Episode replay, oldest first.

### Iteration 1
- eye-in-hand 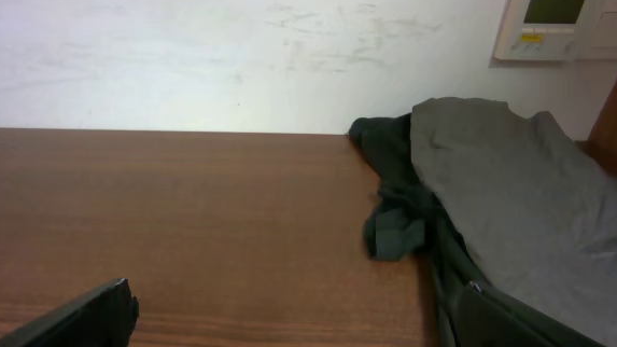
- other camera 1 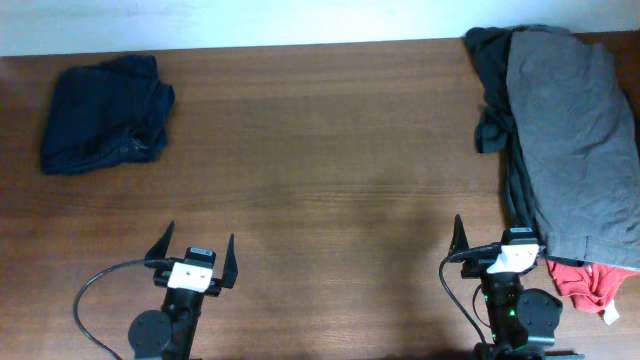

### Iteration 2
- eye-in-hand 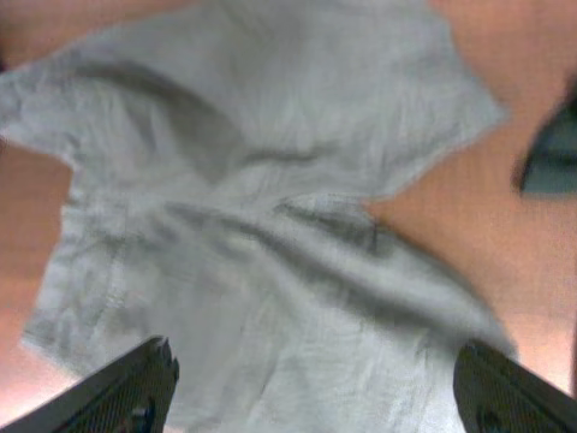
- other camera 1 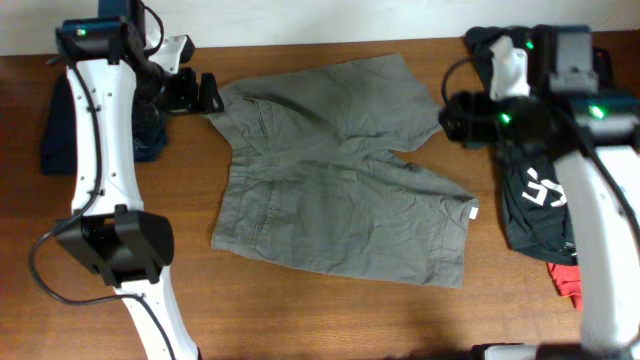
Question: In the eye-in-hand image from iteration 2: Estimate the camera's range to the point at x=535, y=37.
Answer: Depth: 13.8 inches.

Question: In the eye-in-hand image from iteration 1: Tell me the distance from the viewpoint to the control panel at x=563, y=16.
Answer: About 21.0 inches.

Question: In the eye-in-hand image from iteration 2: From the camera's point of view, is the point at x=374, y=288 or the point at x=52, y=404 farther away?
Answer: That would be the point at x=374, y=288.

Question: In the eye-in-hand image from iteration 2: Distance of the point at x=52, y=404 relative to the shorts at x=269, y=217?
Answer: ~14.2 inches

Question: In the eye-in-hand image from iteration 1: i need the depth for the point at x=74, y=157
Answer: 20.5 inches, roughly.

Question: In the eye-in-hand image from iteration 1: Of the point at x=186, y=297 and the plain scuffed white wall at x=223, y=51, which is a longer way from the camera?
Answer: It would be the plain scuffed white wall at x=223, y=51.

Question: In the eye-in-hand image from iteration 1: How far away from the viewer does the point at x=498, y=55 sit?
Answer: I'd estimate 22.3 inches.

